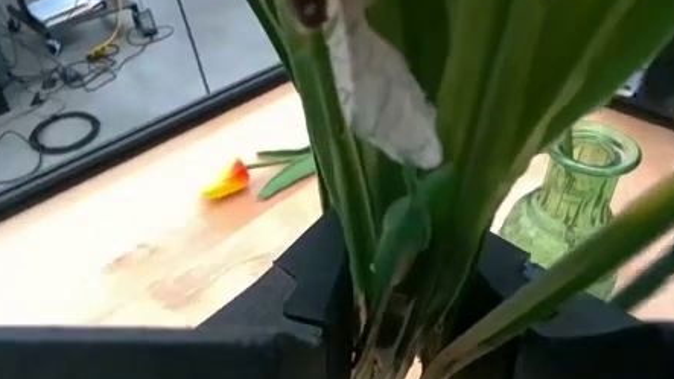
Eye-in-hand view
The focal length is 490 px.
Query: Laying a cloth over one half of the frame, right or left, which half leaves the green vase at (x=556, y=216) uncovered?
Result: Left
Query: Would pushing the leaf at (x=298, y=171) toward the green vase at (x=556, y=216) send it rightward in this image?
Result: Yes
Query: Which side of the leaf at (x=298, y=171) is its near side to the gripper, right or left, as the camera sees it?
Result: Right
